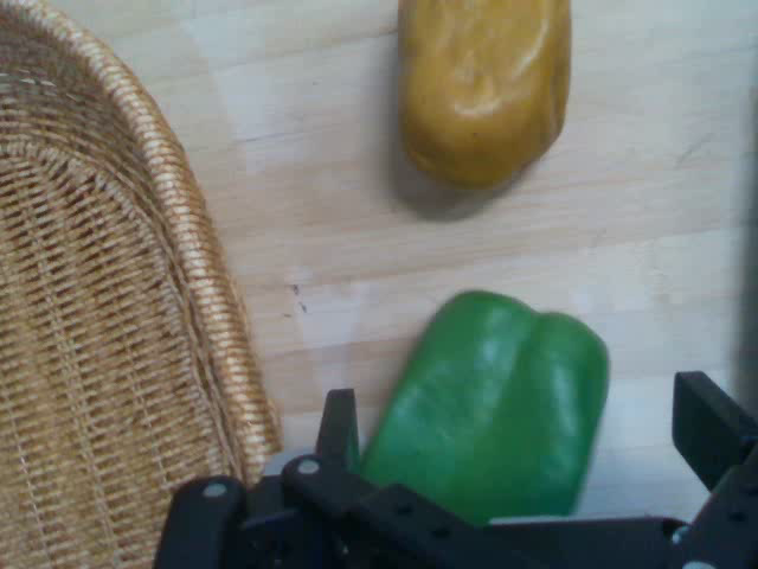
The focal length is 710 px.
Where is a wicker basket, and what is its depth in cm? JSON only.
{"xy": [107, 332], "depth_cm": 29.7}
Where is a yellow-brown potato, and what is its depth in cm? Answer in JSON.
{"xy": [483, 83], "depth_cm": 22.5}
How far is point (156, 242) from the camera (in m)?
0.293
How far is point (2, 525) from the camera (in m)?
0.300
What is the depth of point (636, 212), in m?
0.266
